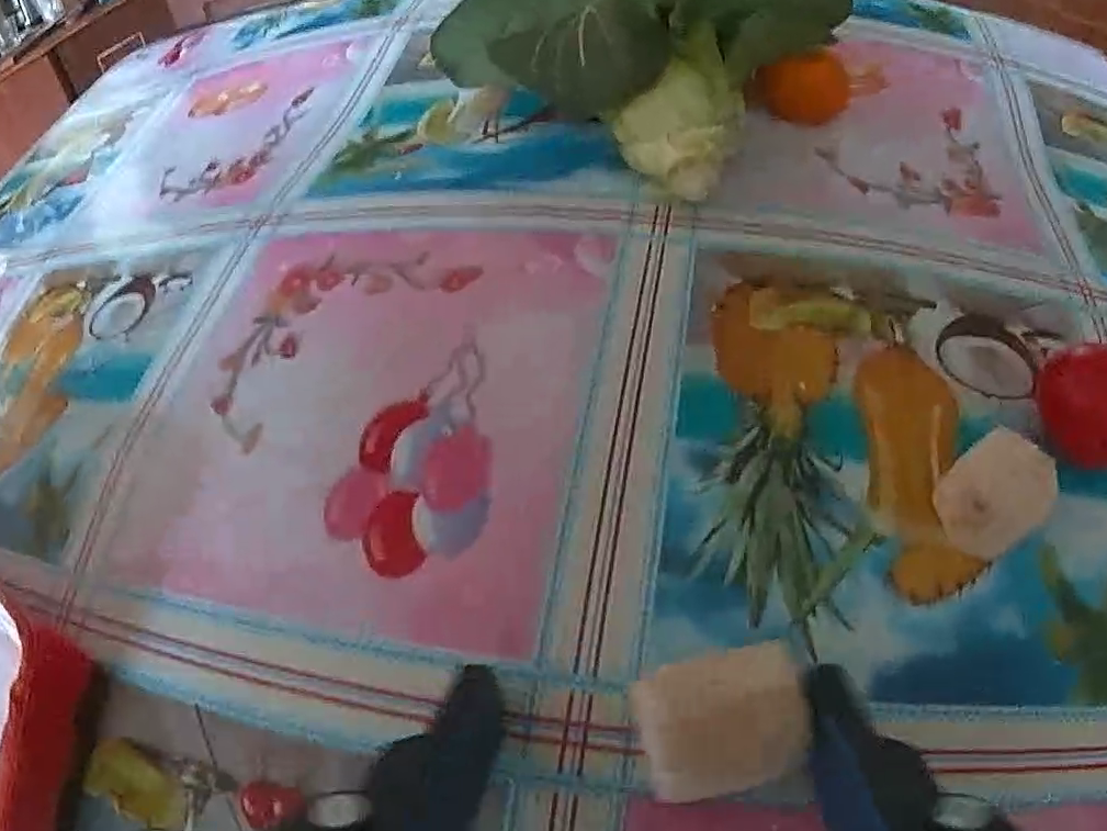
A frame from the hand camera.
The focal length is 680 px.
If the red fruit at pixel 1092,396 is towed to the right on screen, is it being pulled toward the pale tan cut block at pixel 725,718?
no

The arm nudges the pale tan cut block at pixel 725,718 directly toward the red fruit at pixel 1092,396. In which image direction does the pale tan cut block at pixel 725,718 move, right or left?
right

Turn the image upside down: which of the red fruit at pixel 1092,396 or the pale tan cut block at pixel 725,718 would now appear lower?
the red fruit

